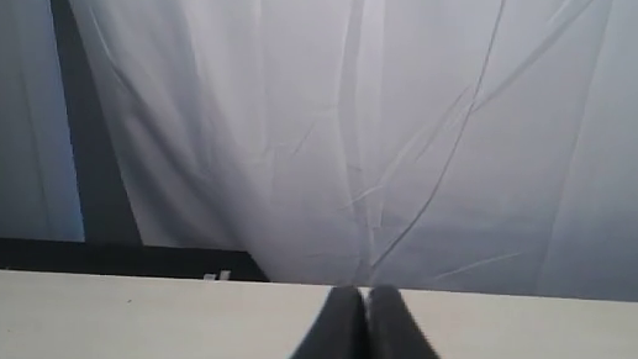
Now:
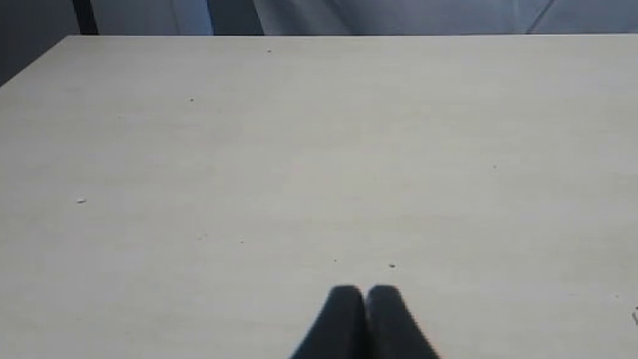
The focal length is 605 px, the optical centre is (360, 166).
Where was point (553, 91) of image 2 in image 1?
out of view
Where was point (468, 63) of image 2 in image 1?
hidden
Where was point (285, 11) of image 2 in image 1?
[158, 202]
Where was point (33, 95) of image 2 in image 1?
out of view
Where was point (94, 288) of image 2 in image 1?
out of view
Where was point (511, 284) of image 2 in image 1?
out of view
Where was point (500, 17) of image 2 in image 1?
[358, 244]
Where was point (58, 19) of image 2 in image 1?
out of view
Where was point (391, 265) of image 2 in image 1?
out of view
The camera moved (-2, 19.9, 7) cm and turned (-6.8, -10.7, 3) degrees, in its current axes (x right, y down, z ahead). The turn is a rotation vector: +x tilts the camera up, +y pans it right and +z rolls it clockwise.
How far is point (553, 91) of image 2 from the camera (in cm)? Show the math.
In image 1: out of view, so can't triangulate
Estimated depth ≈ 55.3 cm
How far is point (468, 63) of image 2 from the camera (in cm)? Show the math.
In image 1: hidden, so can't triangulate
Estimated depth ≈ 61.2 cm
